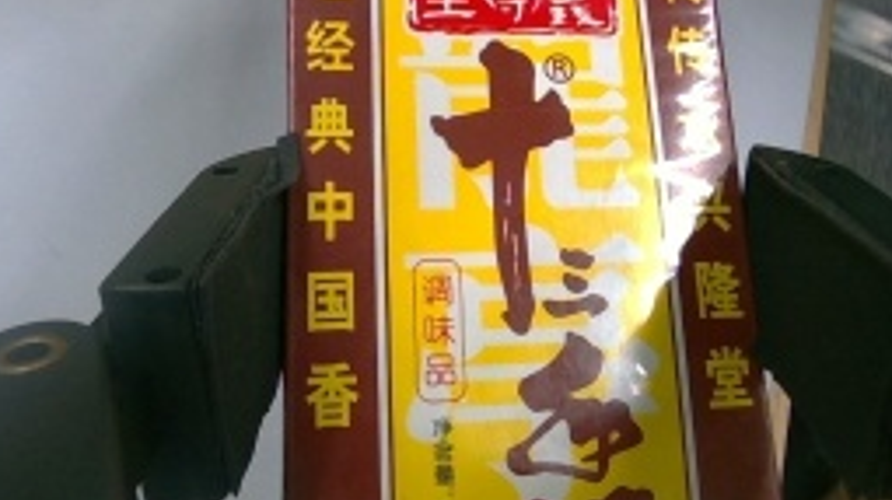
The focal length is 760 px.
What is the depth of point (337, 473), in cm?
7.6
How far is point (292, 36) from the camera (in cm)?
8.7
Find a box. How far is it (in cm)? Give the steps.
Location: (526, 382)
Edges: (295, 195), (736, 195)
Span in the image = 736 - 295 = 441 px
Physical span ~ 5.0 cm
Distance from the camera = focal length * physical span / span in the image = 760 * 5.0 / 441 = 8.6 cm
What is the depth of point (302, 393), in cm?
7.8
